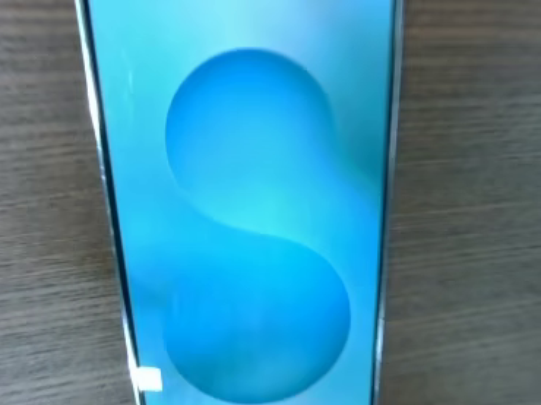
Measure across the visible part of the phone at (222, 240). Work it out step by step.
Real span: about 6.8 cm
Opposite edges: (114, 240), (385, 240)
Span in pixels = 385 - 114 = 271 px
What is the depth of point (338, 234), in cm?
12.1
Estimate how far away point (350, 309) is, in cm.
13.0
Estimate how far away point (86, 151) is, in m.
0.11
